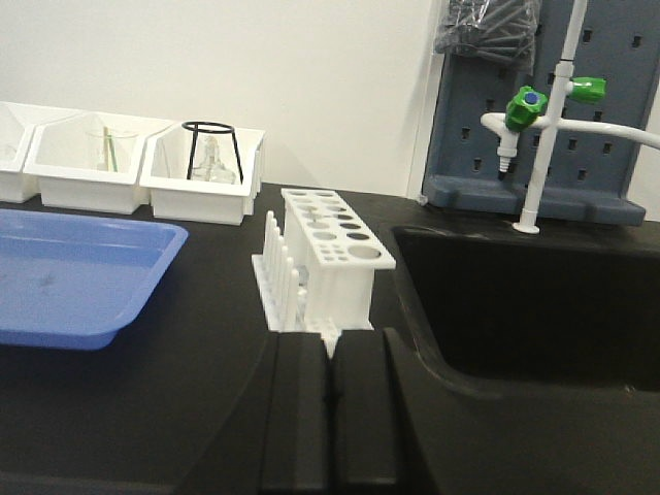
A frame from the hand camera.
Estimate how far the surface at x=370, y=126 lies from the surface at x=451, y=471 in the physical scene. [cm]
approximately 96.0 centimetres

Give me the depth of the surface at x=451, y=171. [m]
approximately 1.001 metres

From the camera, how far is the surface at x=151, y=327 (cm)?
approximately 48.7 centimetres

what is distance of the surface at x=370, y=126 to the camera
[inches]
approximately 39.3 inches

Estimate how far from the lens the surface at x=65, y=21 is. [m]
approximately 0.927 metres

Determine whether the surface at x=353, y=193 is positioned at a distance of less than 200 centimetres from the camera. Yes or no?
yes

